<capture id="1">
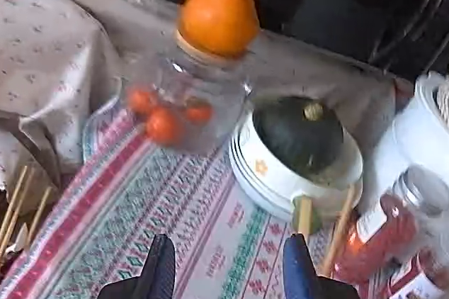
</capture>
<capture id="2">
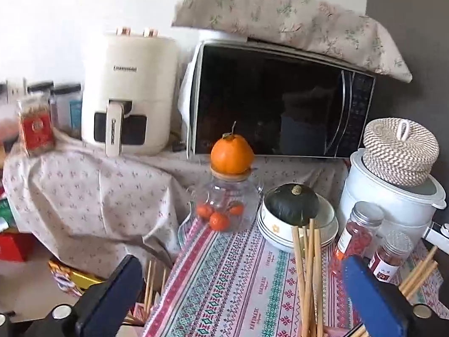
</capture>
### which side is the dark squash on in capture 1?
Right.

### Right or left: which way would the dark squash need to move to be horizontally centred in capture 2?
Left.

